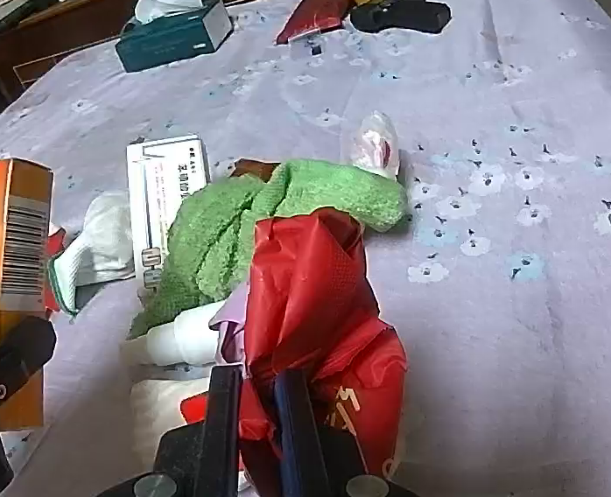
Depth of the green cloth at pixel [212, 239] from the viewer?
26.8 cm from the camera.

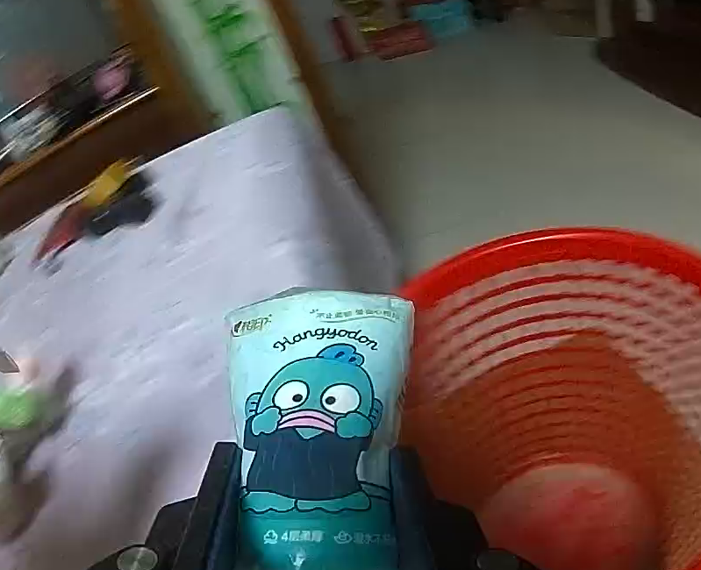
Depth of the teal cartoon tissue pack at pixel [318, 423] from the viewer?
11.0 cm from the camera.

